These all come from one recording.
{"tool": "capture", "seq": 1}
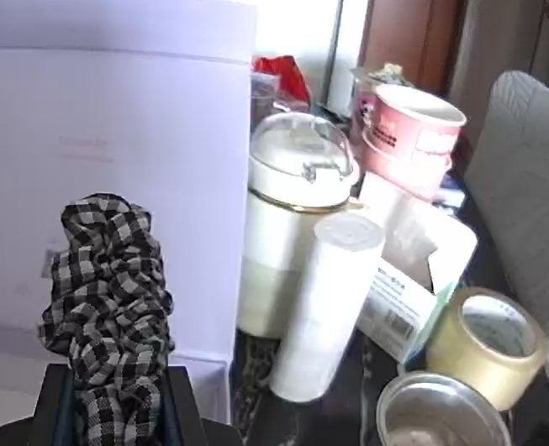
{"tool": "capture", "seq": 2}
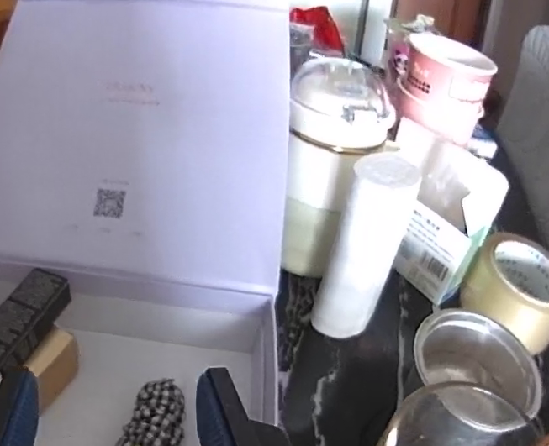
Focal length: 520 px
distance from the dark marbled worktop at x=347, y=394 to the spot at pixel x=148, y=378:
13.6 cm
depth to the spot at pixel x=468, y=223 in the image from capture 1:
69.1 cm
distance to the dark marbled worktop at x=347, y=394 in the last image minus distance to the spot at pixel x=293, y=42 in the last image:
-32.2 cm
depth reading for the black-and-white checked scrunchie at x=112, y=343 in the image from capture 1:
10.4 cm
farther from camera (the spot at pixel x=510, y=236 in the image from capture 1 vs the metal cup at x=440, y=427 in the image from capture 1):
the spot at pixel x=510, y=236 in the image from capture 1
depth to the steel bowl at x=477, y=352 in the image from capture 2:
34.8 cm
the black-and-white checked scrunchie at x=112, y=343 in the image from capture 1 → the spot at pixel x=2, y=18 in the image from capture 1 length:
33.5 cm
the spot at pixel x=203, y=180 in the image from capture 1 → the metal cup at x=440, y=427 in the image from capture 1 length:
23.9 cm
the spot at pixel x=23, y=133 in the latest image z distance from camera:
32.3 cm
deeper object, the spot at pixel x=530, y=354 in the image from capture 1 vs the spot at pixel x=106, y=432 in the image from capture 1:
the spot at pixel x=530, y=354 in the image from capture 1
